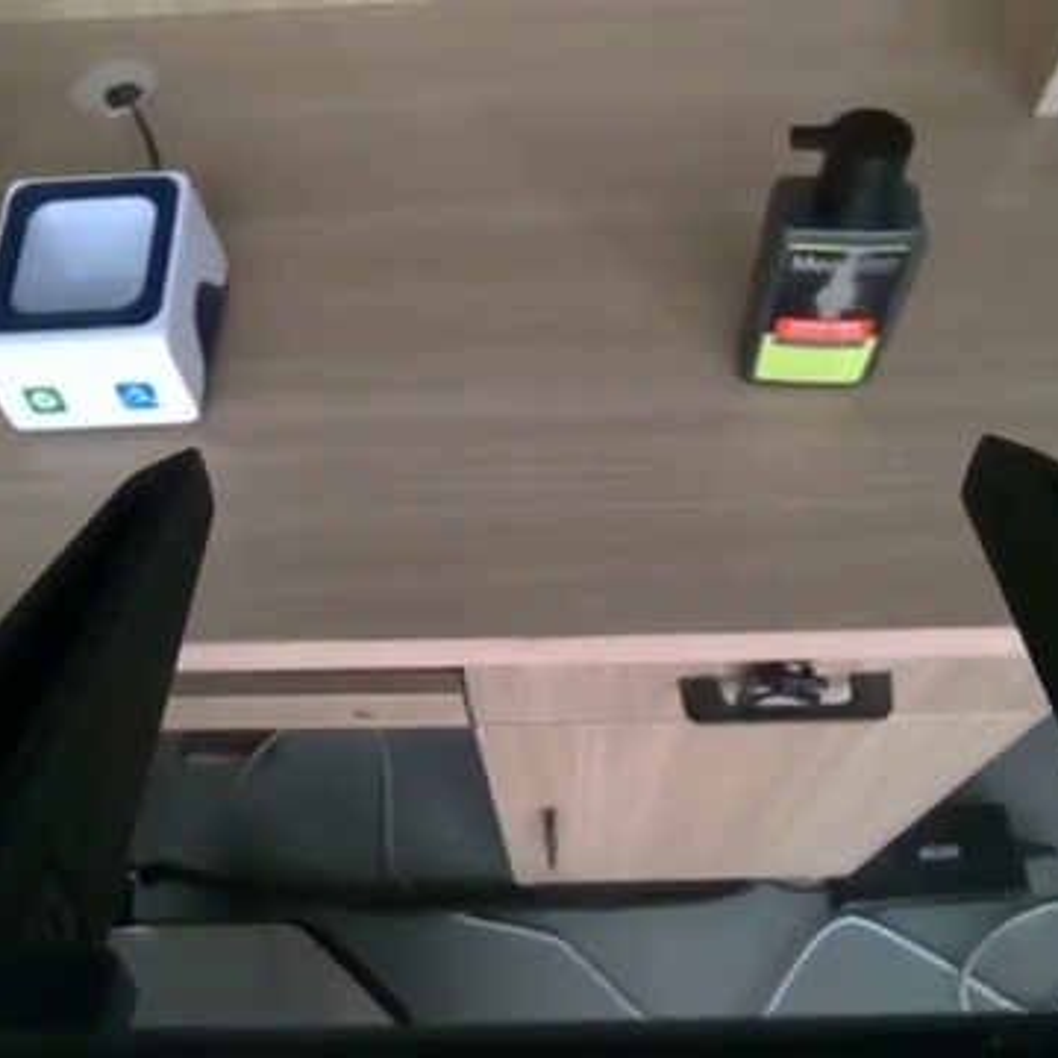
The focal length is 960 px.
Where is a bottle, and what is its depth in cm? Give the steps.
Position in the image: (841, 233)
Endpoints: (761, 233), (916, 266)
Apparent size = sqrt((916 - 761)^2 + (266 - 233)^2) = 158 px
Actual size: about 6.5 cm
Depth = focal length * actual size / apparent size = 960 * 6.5 / 158 = 39.5 cm
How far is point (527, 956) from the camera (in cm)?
101.1
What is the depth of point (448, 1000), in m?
0.99
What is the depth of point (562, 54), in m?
0.62
